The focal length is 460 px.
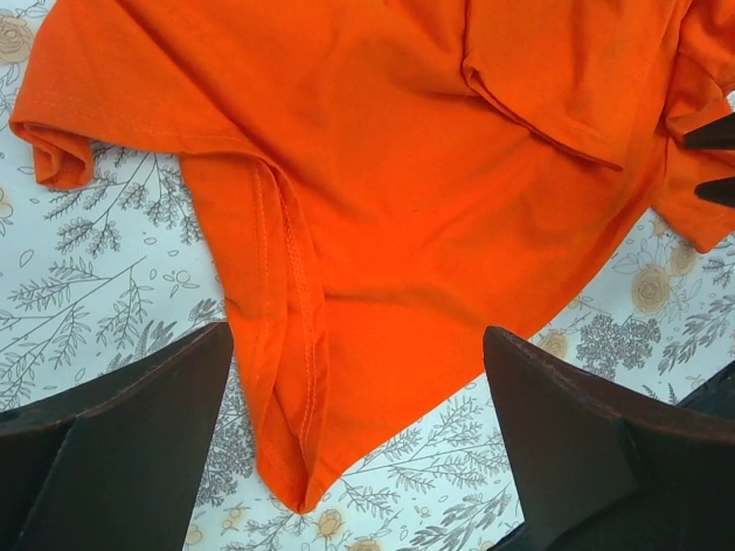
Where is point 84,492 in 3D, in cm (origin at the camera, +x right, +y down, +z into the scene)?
(-4.5, 3.4, 7.1)

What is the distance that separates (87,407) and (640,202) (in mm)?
398

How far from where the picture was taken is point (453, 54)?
0.298 m

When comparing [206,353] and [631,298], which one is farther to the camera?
[631,298]

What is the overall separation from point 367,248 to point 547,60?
18.8 centimetres

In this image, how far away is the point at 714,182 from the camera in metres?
0.305

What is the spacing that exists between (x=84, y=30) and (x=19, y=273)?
14.2cm

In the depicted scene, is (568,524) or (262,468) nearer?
(568,524)

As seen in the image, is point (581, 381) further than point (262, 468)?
No

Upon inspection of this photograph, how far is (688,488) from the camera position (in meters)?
0.057

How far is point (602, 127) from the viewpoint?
34.3 cm

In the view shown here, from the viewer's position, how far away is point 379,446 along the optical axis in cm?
32.8

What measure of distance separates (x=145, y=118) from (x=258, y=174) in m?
0.070

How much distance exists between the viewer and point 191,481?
0.115 meters

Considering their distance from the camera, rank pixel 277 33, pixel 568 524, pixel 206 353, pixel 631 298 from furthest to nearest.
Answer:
pixel 631 298 > pixel 277 33 > pixel 206 353 > pixel 568 524

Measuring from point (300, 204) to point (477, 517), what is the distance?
0.909ft

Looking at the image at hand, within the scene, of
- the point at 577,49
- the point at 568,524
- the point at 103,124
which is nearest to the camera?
the point at 568,524

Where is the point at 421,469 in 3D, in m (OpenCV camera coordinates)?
(0.040, 0.146, 0.342)

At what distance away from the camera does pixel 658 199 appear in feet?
1.234

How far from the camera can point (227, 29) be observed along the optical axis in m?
0.265

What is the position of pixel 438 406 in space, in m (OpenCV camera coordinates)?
(0.053, 0.098, 0.342)

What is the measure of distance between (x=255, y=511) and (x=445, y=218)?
243mm

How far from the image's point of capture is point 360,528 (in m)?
0.332
